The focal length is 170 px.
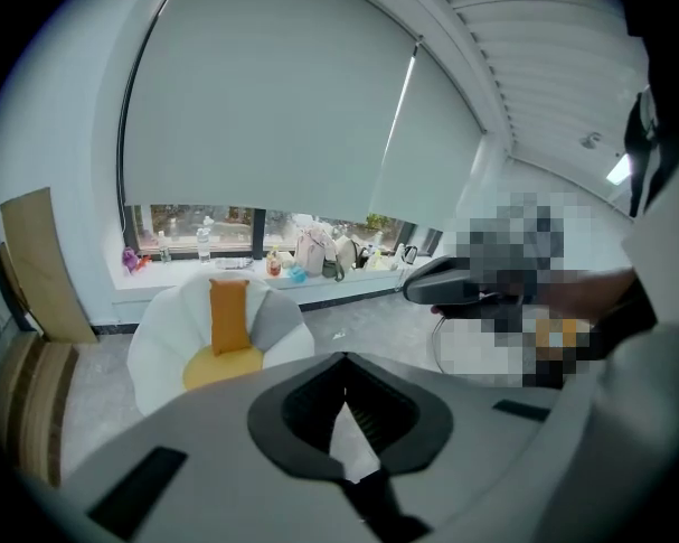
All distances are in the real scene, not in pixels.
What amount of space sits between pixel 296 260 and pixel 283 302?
0.46 m

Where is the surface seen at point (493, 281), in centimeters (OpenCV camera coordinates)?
(14.7, 1.0, 12.6)

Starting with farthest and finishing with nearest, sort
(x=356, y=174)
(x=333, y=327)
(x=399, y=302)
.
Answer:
1. (x=399, y=302)
2. (x=333, y=327)
3. (x=356, y=174)

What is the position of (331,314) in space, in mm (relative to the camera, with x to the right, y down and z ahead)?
(-76, 406, 1578)

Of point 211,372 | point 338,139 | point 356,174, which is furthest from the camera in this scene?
point 356,174

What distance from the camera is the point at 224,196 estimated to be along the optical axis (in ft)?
2.92

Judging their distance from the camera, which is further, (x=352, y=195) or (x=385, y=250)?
(x=385, y=250)

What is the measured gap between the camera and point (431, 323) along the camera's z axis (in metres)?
1.77

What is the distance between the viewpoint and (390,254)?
2.09m

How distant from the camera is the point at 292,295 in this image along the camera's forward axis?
50.92 inches

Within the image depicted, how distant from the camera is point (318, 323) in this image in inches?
56.60

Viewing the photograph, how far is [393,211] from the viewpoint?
165.7 centimetres

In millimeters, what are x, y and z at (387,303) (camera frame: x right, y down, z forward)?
(567, 385, 1924)

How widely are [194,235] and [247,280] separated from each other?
2.526ft

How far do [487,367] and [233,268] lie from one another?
95.00 inches

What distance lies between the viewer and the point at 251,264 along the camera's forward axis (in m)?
1.10

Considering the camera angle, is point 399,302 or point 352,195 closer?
point 352,195

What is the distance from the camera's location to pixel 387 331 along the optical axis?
5.008ft

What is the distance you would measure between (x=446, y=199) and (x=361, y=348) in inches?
88.87

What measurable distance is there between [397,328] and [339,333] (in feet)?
2.03

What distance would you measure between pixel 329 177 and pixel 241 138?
0.63 meters

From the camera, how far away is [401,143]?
4.239 ft

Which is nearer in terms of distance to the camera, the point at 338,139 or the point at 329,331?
the point at 338,139
